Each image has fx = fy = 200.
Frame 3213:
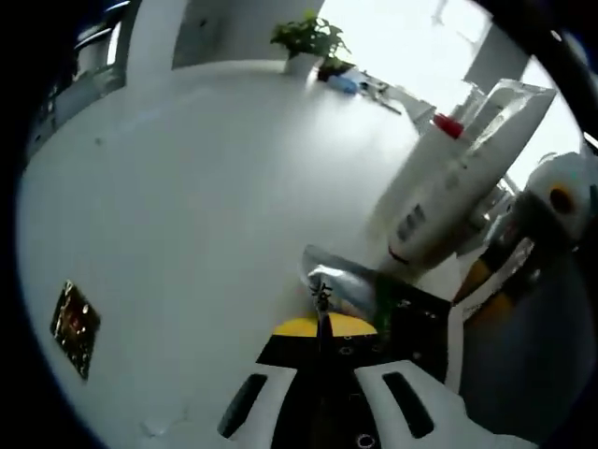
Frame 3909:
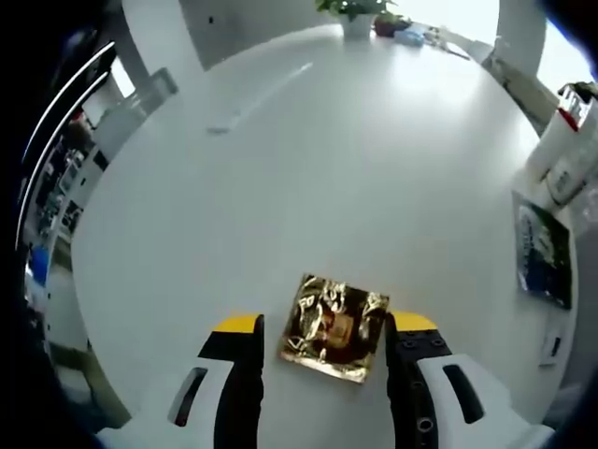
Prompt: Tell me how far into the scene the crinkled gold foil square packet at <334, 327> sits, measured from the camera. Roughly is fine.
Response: Approx. 12 centimeters.

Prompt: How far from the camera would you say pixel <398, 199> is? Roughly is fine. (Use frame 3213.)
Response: Approx. 16 centimeters.

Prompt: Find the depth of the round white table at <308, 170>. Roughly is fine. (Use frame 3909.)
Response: Approx. 18 centimeters.

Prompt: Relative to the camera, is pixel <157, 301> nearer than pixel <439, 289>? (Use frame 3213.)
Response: Yes.

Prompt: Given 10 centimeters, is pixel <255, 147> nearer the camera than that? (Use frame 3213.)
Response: No.

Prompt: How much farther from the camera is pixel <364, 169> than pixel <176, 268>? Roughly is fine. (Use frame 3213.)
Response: Approx. 16 centimeters.

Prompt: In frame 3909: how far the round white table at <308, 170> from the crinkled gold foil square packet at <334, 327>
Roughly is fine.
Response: Approx. 14 centimeters.

